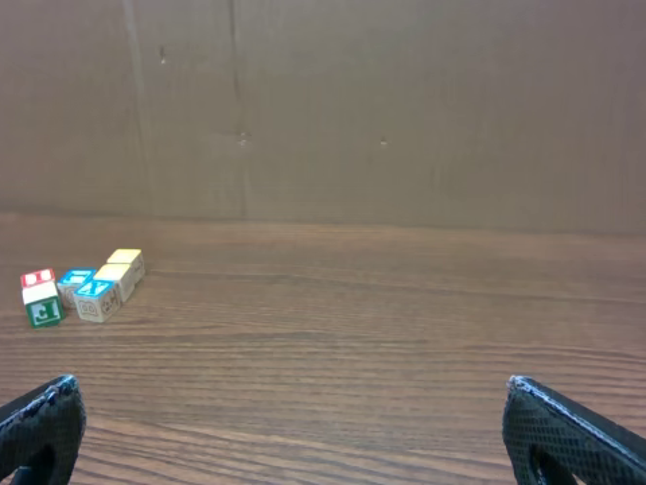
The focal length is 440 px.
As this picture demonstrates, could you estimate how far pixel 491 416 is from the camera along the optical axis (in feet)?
1.074

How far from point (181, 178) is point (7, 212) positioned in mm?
317

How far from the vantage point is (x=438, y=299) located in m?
0.466

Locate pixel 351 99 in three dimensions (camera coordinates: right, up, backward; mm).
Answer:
(36, 183, -561)

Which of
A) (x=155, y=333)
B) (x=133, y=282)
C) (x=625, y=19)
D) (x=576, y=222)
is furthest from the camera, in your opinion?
(x=576, y=222)

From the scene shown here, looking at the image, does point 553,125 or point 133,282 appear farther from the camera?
point 553,125

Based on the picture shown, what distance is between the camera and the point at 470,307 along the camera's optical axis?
17.80 inches

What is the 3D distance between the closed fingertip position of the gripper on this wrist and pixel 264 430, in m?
0.240

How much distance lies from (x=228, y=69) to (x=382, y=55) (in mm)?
196

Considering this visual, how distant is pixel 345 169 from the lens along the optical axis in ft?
1.976

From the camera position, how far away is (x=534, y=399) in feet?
0.285

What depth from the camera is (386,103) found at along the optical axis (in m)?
0.560

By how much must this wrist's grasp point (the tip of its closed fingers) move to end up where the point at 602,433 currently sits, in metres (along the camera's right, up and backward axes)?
(0.051, 0.005, 0.024)

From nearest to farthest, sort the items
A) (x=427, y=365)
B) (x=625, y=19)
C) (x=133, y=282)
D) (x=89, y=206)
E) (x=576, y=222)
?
1. (x=427, y=365)
2. (x=133, y=282)
3. (x=625, y=19)
4. (x=576, y=222)
5. (x=89, y=206)

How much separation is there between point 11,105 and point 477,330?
2.258ft

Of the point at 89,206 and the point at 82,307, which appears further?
the point at 89,206

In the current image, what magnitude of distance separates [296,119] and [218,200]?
0.167m

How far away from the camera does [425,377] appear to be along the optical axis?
1.190 feet

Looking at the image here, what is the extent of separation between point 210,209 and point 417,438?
449mm

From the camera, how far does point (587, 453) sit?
2.86 inches

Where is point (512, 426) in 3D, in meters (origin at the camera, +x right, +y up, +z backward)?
(0.040, -0.039, -0.095)

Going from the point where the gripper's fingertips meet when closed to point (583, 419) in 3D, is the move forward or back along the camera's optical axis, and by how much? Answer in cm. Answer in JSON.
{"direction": "back", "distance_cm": 2.0}

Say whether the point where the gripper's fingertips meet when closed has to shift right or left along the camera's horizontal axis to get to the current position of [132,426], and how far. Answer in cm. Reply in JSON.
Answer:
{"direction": "left", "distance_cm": 13.2}

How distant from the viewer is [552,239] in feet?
1.976

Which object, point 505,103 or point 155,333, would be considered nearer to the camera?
point 155,333

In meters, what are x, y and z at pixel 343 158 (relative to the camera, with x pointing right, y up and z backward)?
(0.027, 0.114, -0.596)

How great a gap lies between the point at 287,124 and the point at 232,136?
0.260ft
